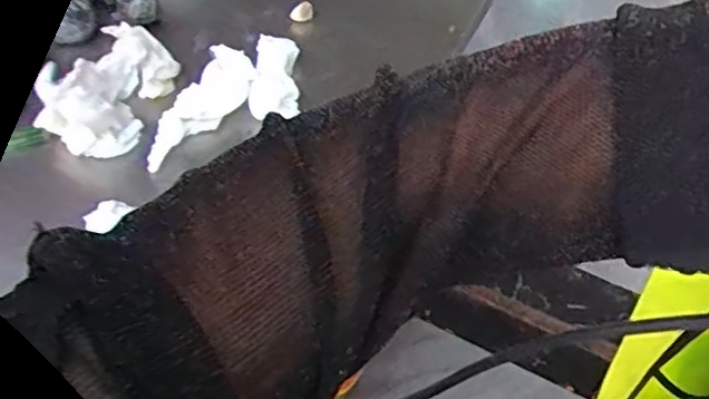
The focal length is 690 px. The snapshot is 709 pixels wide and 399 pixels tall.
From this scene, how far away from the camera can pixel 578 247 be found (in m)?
0.206

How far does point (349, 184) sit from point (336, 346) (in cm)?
4.8

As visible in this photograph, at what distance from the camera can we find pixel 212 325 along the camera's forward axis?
0.606 ft

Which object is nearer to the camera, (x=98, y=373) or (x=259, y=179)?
(x=98, y=373)

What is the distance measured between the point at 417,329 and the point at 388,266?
4.208 ft

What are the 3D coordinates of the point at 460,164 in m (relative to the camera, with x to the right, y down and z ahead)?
(0.030, -0.010, 0.192)

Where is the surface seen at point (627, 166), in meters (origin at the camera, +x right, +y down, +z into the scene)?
(0.072, -0.009, 0.180)

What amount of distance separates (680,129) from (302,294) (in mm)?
111

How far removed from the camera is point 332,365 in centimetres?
20.6

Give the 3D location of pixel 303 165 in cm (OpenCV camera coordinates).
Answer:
(-1.5, -1.0, 20.8)

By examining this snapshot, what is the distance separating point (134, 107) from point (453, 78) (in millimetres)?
678

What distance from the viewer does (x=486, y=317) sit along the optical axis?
1.574m

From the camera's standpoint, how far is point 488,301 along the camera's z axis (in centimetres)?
155.5

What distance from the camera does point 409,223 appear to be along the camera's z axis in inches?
7.97

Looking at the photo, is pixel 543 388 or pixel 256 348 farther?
pixel 543 388

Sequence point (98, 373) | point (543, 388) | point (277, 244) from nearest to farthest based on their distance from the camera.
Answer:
point (98, 373) < point (277, 244) < point (543, 388)

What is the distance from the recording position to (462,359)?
4.852 ft

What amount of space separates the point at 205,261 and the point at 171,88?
0.672m

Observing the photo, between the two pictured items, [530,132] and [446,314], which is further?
[446,314]

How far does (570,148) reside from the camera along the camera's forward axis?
18.4cm

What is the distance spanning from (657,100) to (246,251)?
11.8 cm

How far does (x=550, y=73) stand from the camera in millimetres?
188

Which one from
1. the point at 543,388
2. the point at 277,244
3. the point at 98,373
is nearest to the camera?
the point at 98,373
